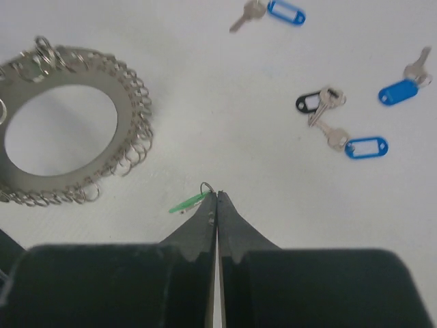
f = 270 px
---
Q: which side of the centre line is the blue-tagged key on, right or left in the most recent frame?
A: right
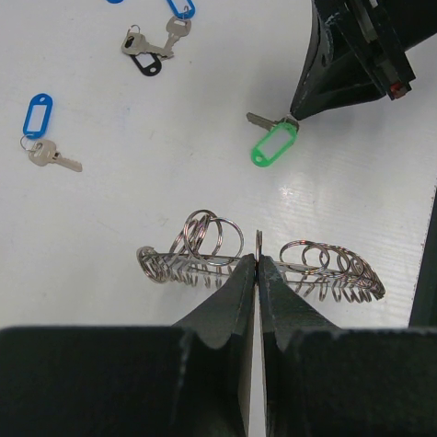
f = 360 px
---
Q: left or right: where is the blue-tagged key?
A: left
